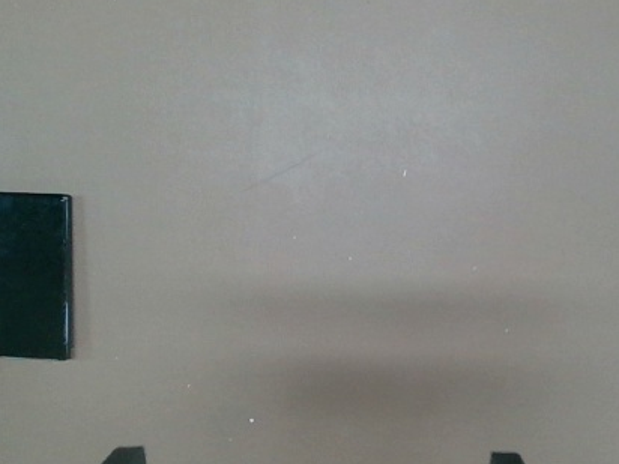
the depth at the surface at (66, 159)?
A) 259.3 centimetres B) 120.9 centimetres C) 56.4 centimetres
C) 56.4 centimetres
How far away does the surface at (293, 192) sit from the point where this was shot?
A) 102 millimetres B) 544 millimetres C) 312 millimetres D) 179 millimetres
B) 544 millimetres
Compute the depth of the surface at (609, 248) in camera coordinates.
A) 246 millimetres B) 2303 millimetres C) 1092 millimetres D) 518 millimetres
D) 518 millimetres
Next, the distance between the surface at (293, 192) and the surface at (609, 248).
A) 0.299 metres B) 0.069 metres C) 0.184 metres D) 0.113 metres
A) 0.299 metres
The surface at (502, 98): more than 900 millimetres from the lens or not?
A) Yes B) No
B) No
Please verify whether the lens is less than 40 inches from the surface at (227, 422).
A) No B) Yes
B) Yes
